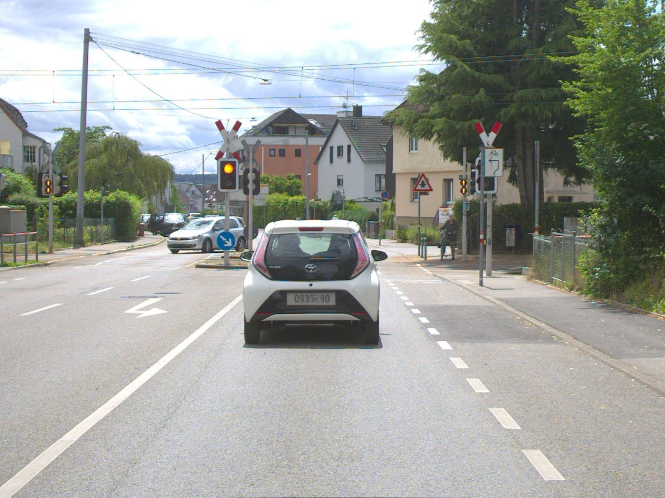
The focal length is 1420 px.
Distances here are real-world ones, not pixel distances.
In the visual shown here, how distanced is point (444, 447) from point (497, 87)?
43.1 m

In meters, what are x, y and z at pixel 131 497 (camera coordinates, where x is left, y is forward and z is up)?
(1.09, 7.76, -1.34)

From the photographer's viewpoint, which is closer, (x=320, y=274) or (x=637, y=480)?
(x=637, y=480)

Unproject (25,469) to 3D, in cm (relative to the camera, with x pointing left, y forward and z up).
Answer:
(183, 849, -130)

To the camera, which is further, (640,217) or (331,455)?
(640,217)

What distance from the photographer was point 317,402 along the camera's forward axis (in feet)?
38.2

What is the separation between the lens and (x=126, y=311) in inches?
901

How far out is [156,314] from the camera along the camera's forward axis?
21.7 metres

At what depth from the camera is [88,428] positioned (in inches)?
399

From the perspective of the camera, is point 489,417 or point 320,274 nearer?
point 489,417

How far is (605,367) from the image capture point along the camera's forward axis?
14.8 meters

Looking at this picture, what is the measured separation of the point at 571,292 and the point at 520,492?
66.1 ft

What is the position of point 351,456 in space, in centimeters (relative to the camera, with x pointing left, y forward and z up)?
(-12, 905, -131)

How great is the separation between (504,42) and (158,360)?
4203cm

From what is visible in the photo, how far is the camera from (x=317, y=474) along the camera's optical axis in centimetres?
844

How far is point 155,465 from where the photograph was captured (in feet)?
28.3

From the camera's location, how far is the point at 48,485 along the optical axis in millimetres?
7998

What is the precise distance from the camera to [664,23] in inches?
947

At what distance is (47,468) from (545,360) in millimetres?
7789

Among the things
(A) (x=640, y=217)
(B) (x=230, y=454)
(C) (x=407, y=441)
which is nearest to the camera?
(B) (x=230, y=454)

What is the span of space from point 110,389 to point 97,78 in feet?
179

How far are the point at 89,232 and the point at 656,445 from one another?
57.2 metres

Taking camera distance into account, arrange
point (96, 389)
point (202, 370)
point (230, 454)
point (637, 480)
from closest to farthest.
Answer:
1. point (637, 480)
2. point (230, 454)
3. point (96, 389)
4. point (202, 370)
